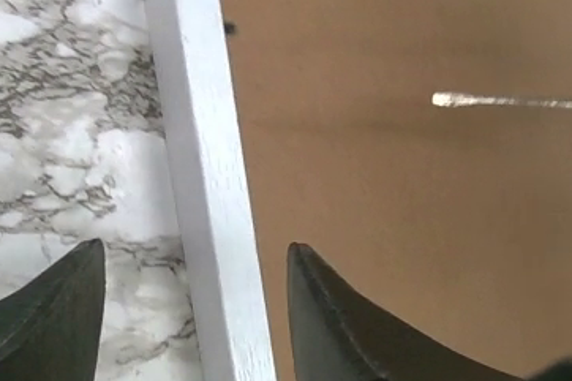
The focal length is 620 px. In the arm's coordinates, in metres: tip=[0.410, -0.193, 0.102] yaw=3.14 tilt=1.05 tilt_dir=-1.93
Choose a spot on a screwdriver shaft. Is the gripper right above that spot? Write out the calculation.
Screwdriver shaft: pixel (534, 103)
Going straight down, the gripper lands at: (83, 247)
Offset right in the image ≈ 0.233 m
Offset up in the image ≈ 0.070 m
Image right, in the arm's axes = (cos(yaw), sin(yaw)) = (cos(3.14), sin(3.14)) = (-1.000, 0.002)
Image up, in the arm's axes = (-sin(yaw), cos(yaw)) = (-0.002, -1.000)
Move = offset right × image right + offset up × image up = 0.233 × (-1.000, 0.002) + 0.070 × (-0.002, -1.000) = (-0.233, -0.070) m
New position = tip + move = (0.410, -0.193) + (-0.233, -0.070) = (0.177, -0.263) m
Distance to move = √((-0.233)² + (-0.070)²) = 0.243 m
Lined up (within 0.02 m)? 0.243 ≥ 0.02, so no
